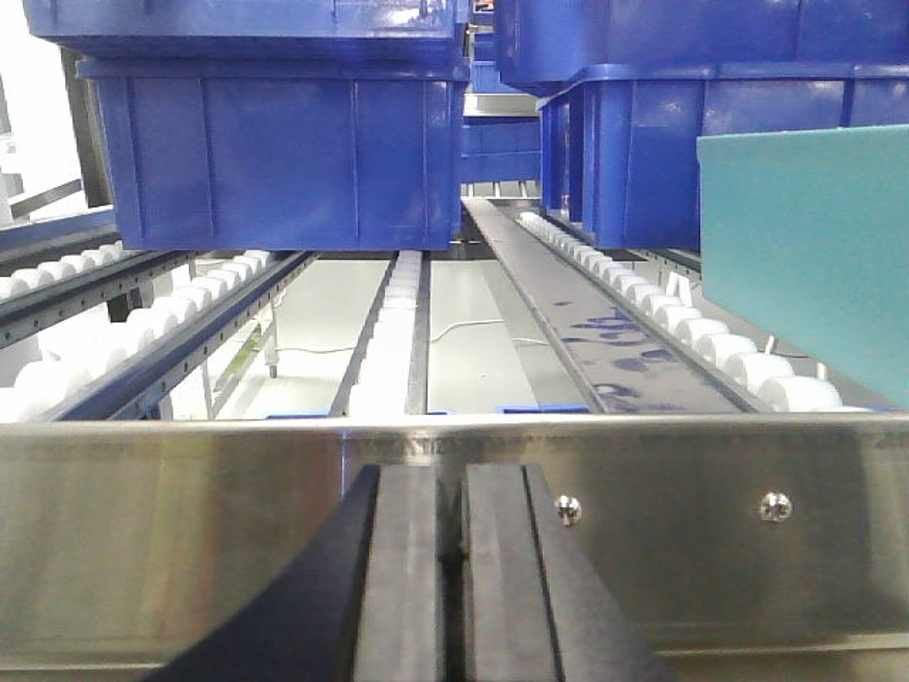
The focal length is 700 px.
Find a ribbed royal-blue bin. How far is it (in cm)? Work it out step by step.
Location: (235, 155)
Edges: (109, 153), (459, 157)
Apparent size = sqrt((459 - 109)^2 + (157 - 153)^2) = 350 px
Real size: about 32.4 cm
Depth = focal length * real size / apparent size = 700 * 32.4 / 350 = 64.8 cm
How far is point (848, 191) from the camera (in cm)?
30.2
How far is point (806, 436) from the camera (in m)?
0.201
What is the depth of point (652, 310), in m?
0.463
